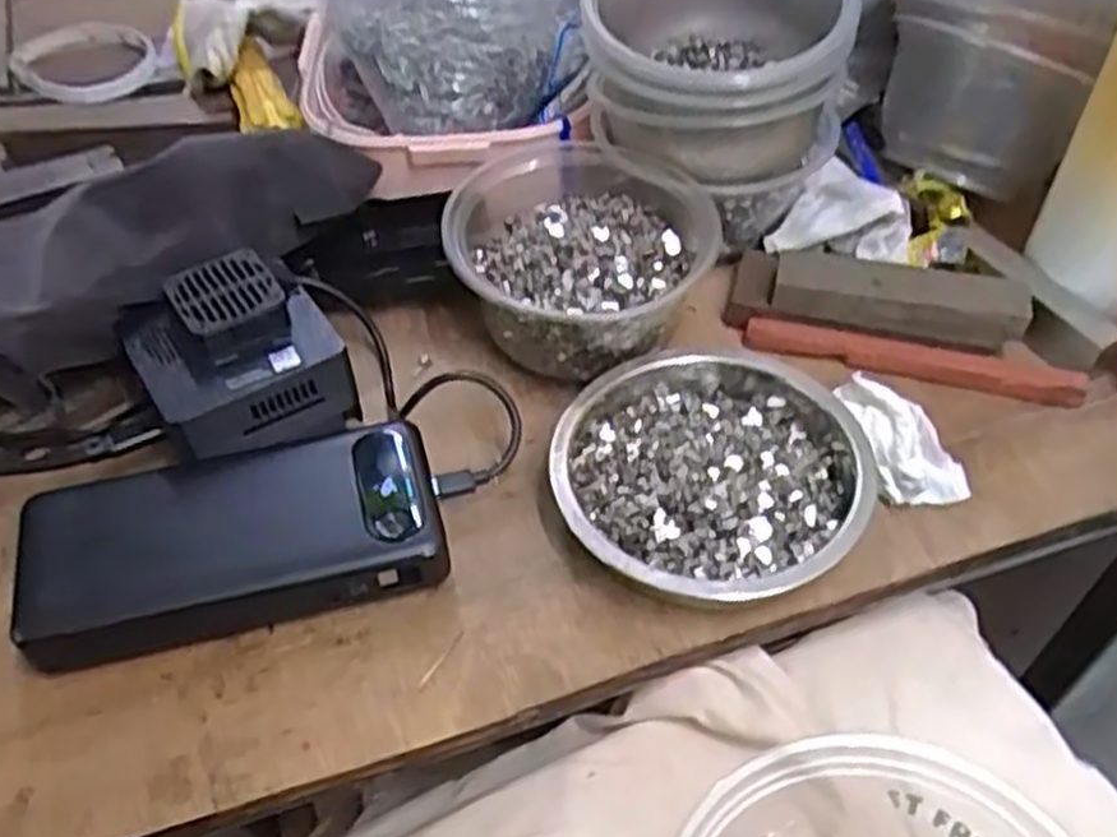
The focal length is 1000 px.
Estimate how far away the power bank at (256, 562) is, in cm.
38.9
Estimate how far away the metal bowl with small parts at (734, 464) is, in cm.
40.0
